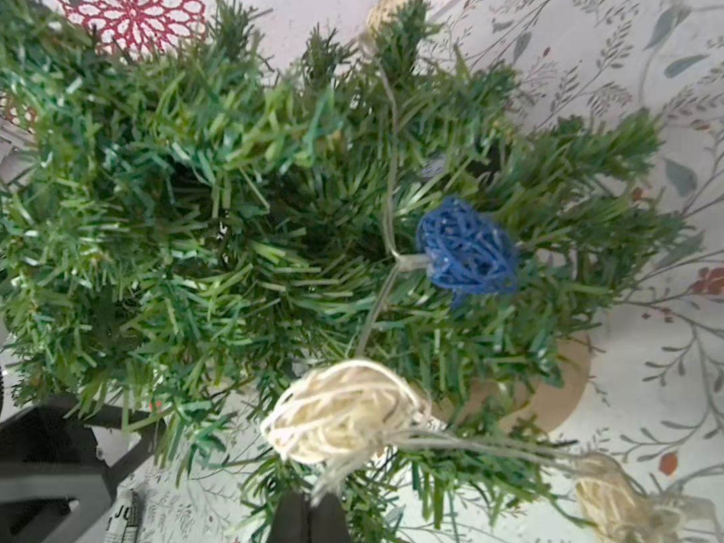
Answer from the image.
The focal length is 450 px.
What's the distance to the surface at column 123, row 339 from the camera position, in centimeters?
The surface at column 123, row 339 sits about 14.7 centimeters away.

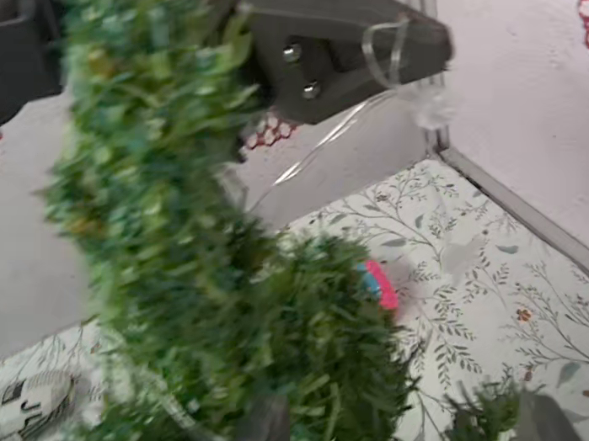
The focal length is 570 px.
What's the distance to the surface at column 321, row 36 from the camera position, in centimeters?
The surface at column 321, row 36 sits about 21.3 centimeters away.

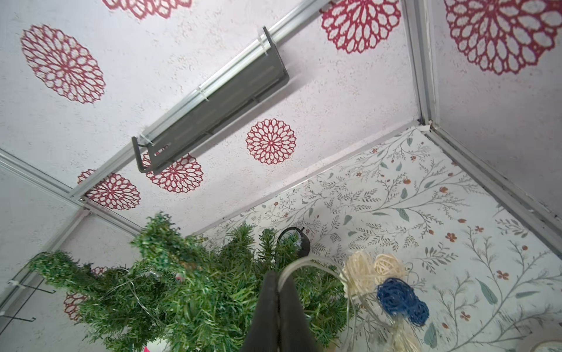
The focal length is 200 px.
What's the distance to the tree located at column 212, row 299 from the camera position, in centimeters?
The tree located at column 212, row 299 sits about 23.4 centimeters away.

